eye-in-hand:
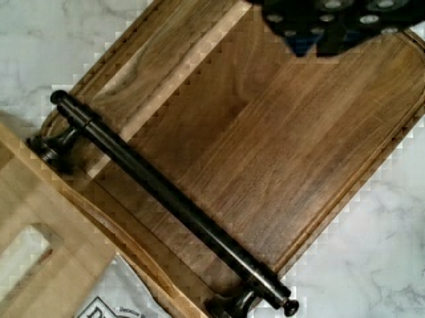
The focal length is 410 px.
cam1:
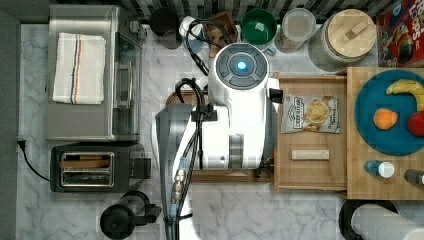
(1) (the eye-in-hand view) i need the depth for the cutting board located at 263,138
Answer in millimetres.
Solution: 446 millimeters.
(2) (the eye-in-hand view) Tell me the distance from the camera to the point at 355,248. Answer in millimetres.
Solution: 439 millimeters.
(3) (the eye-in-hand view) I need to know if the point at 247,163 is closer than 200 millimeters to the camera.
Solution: No.
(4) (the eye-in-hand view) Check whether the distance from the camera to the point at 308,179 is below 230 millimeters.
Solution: No.
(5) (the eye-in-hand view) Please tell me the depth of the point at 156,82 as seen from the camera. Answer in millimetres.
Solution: 470 millimeters.
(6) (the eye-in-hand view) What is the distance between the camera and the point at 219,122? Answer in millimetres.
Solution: 456 millimeters.
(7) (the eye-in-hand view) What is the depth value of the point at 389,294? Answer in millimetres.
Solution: 431 millimeters.
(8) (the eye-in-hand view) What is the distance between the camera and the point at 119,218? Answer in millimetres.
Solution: 393 millimeters.
